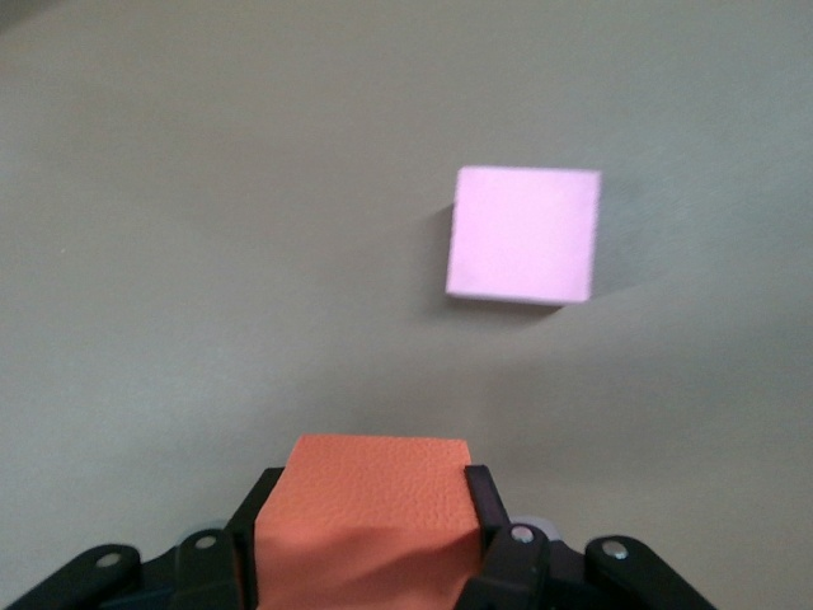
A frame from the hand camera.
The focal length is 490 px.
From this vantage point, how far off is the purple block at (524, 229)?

22.4 cm

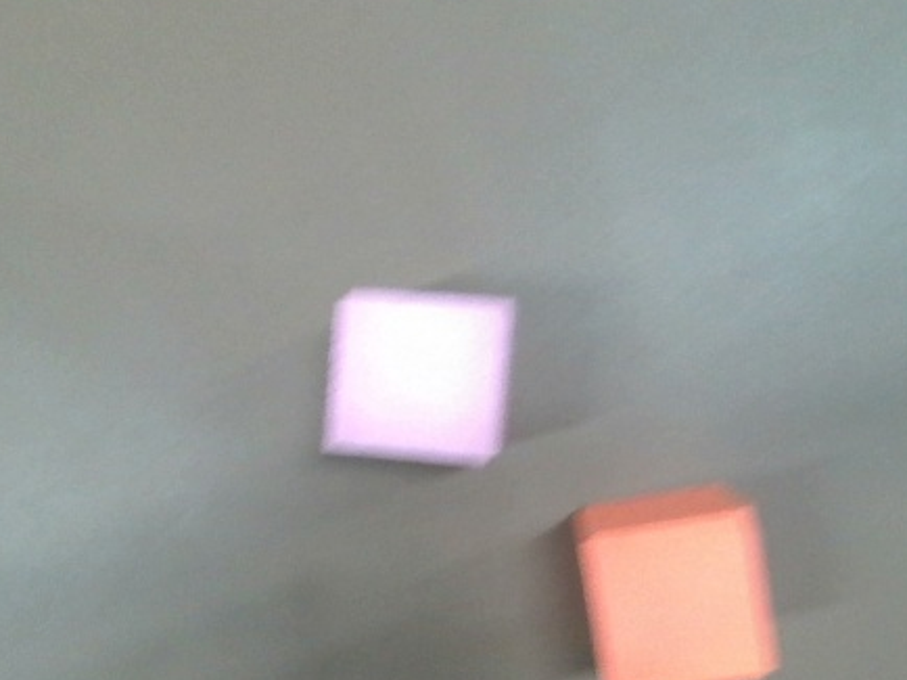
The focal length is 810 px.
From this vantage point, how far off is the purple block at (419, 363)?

30.2 cm

